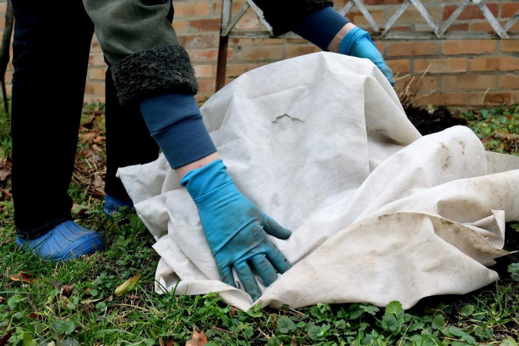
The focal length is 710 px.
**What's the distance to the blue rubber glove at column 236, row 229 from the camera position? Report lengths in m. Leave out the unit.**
1.37

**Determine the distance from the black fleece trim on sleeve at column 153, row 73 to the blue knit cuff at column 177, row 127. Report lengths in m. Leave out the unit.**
0.11

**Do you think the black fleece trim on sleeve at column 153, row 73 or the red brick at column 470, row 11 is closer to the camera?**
black fleece trim on sleeve

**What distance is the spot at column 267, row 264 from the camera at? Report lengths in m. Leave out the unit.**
1.36

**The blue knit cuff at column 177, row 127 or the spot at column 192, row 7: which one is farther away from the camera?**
spot at column 192, row 7

